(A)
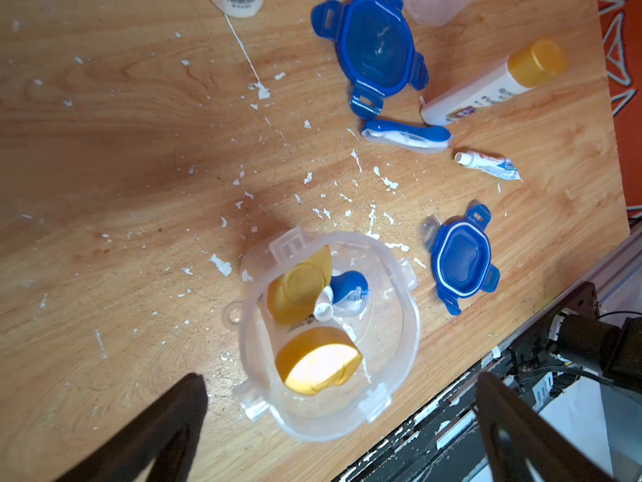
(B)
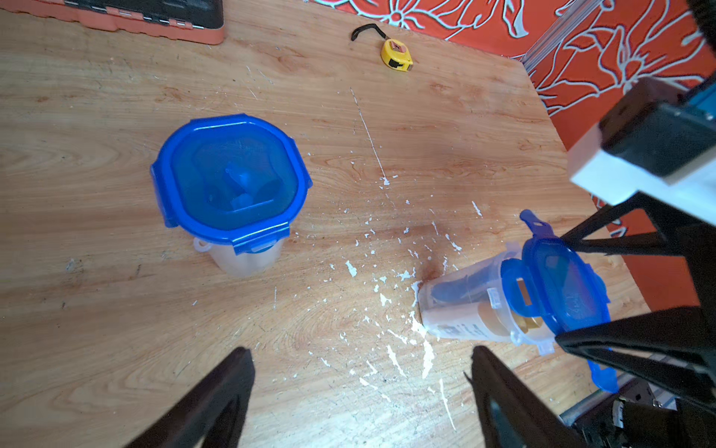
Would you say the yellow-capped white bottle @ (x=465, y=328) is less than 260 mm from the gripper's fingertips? Yes.
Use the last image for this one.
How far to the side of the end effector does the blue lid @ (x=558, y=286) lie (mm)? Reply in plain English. 150 mm to the right, approximately.
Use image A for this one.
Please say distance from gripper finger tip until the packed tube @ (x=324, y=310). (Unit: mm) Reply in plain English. I estimate 43 mm.
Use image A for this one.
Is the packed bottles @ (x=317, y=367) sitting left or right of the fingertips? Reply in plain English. Left, judging by the image.
